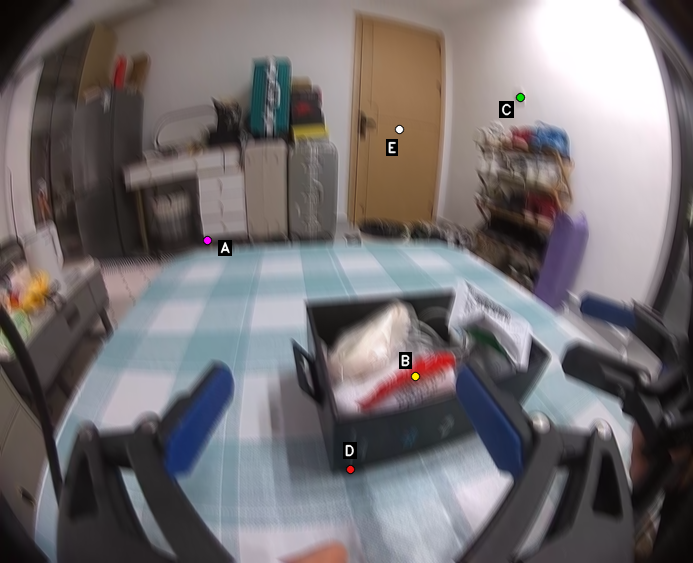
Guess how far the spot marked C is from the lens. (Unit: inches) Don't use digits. Forty-seven inches.
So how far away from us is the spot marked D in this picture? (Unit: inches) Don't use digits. Six inches.
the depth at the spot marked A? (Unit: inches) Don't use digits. Seventy-one inches.
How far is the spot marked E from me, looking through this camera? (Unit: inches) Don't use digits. Eighty-two inches.
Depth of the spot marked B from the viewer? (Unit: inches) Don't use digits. Six inches.
